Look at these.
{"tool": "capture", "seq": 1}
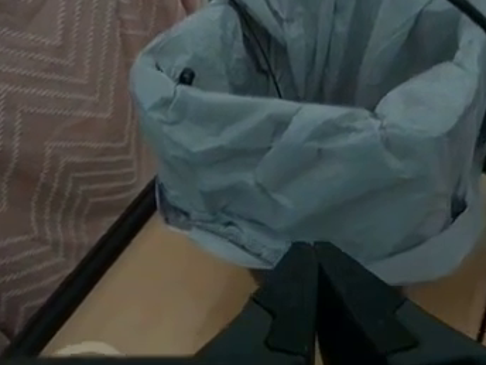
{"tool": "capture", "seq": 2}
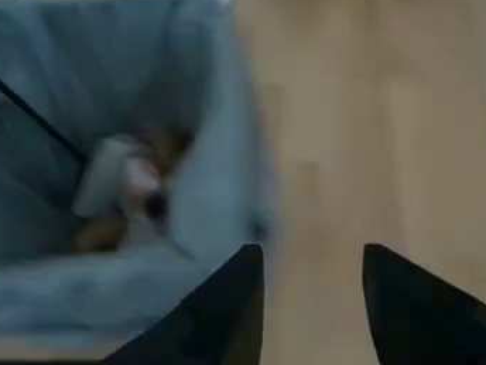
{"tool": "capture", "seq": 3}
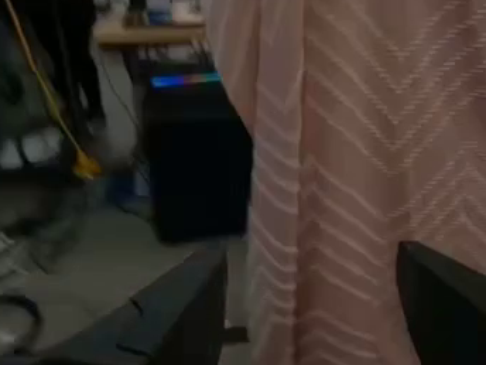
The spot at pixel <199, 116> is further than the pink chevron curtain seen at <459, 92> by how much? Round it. approximately 94 cm
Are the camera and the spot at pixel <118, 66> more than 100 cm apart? yes
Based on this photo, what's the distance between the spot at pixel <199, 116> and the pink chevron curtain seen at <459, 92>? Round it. approximately 109 cm
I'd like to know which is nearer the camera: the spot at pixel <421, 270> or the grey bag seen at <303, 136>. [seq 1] the grey bag seen at <303, 136>
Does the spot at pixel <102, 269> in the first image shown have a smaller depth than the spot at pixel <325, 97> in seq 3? yes
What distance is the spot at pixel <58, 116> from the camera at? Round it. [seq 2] approximately 36 cm
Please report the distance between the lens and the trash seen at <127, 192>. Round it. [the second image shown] approximately 36 cm
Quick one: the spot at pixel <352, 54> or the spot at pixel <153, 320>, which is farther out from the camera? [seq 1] the spot at pixel <153, 320>
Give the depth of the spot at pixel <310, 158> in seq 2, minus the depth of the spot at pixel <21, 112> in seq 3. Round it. -182 cm
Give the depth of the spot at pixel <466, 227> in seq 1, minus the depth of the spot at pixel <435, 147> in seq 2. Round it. -26 cm
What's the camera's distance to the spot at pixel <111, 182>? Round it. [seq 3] approximately 235 cm
